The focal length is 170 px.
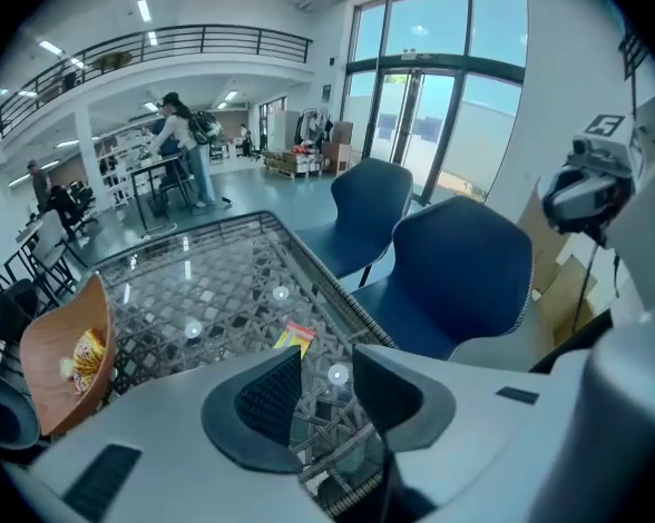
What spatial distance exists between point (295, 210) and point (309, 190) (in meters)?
0.823

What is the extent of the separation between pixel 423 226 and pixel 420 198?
2917mm

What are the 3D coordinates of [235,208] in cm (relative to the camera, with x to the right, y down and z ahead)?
(-119.2, -69.3, 196.9)

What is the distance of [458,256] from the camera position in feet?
1.382

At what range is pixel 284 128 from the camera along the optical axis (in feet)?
12.477

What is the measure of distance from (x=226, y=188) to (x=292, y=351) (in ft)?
10.602

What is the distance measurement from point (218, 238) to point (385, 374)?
454mm

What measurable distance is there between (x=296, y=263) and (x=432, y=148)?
3307mm

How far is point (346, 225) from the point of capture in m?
0.881

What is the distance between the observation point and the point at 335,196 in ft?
2.876

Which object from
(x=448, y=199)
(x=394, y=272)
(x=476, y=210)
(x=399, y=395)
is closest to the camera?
(x=399, y=395)

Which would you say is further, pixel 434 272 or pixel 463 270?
pixel 434 272

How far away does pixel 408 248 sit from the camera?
53.4cm

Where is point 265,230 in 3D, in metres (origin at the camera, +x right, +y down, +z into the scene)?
(-0.164, -0.082, 0.427)

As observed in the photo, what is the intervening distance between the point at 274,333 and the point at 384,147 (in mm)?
3811

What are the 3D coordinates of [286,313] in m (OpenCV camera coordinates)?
(-0.066, 0.084, 0.261)

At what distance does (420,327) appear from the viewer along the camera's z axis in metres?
0.498

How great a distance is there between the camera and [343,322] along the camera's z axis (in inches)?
10.16

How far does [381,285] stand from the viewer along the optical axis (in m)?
0.626

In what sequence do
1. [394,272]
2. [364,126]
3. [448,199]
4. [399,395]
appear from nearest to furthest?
[399,395] → [448,199] → [394,272] → [364,126]

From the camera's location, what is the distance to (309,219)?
191.6 centimetres

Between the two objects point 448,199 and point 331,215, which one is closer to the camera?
point 448,199

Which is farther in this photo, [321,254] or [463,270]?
[321,254]
